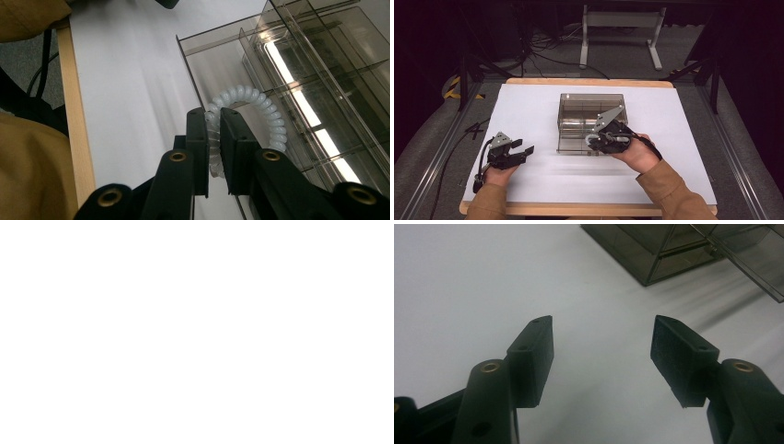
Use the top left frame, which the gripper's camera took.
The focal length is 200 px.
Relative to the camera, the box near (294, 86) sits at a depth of 19.9 centimetres.
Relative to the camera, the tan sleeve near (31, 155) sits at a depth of 23.7 centimetres.
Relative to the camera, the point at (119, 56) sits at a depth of 28.2 centimetres.
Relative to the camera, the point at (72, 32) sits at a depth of 29.4 centimetres.
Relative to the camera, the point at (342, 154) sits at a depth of 16.8 centimetres.
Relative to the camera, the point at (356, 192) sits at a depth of 5.6 centimetres.
